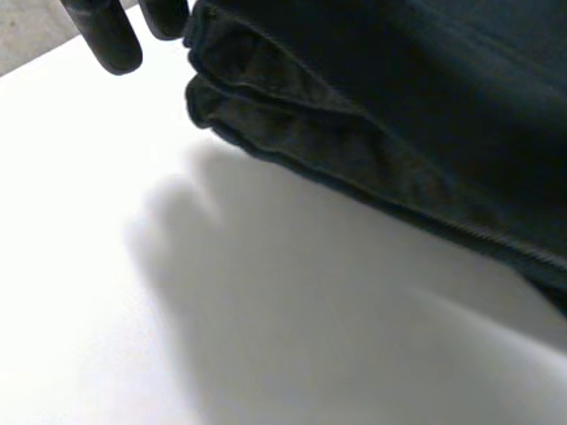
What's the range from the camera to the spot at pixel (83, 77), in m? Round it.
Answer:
~0.49 metres
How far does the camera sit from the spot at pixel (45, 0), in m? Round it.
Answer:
~0.53 metres
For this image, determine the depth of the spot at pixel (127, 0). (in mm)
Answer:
~572 millimetres
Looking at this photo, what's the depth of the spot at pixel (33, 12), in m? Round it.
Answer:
~0.53 metres
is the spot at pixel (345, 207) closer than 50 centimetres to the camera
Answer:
yes
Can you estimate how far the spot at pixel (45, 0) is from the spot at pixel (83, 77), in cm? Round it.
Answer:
~11 centimetres
